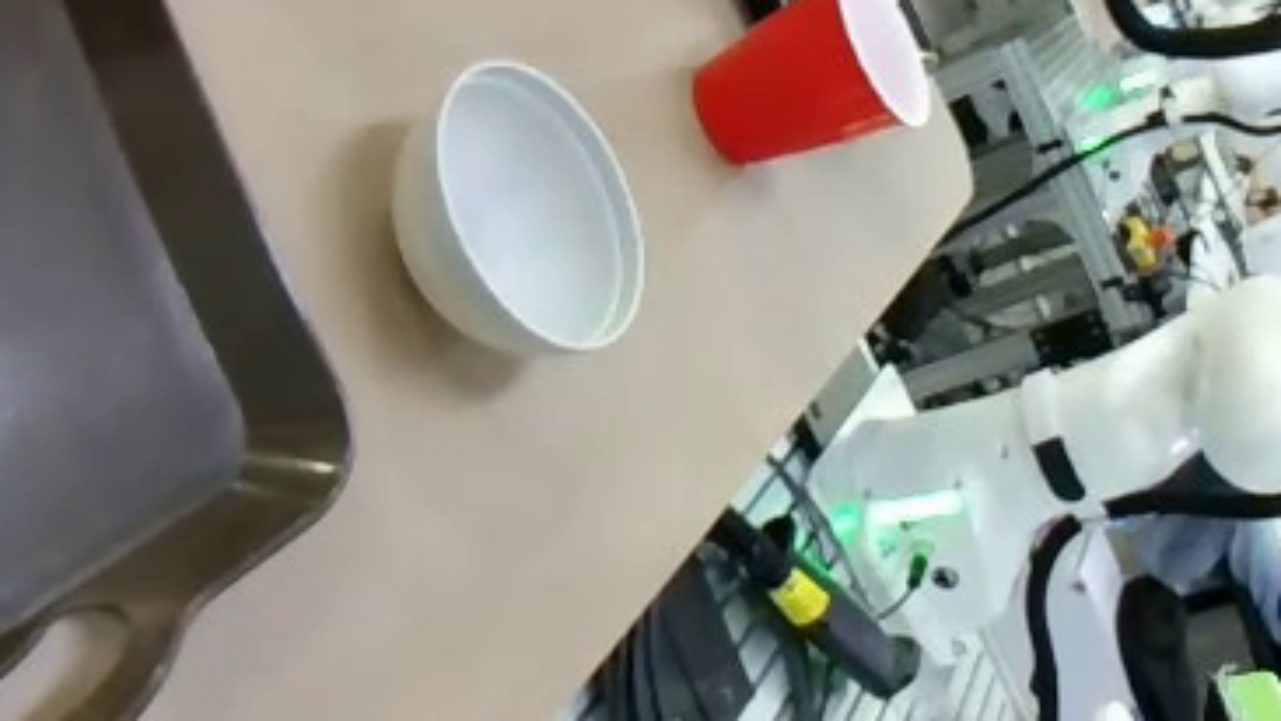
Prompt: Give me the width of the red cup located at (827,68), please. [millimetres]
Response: About 76 millimetres, judging by the image.

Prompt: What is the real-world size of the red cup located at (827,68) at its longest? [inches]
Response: About 5.1 inches, I think.

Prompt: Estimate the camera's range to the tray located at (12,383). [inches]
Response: 11.2 inches from the camera.

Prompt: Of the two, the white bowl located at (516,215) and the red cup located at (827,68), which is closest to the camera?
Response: The white bowl, I think.

